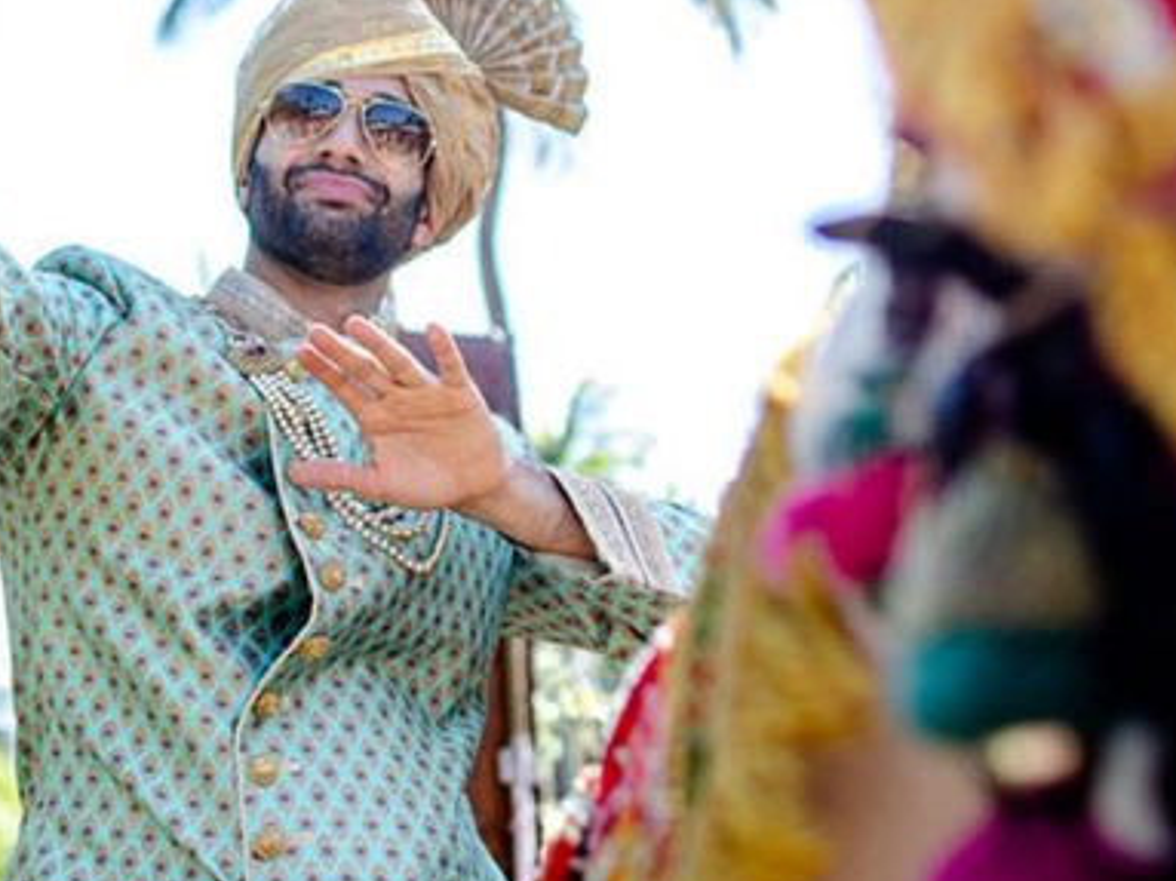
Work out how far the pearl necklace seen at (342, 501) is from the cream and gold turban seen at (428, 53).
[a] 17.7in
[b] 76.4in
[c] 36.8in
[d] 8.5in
[a] 17.7in
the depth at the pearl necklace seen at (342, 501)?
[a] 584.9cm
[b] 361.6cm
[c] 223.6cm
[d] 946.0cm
[c] 223.6cm
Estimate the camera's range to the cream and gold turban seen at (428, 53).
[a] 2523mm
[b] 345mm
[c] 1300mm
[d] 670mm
[a] 2523mm
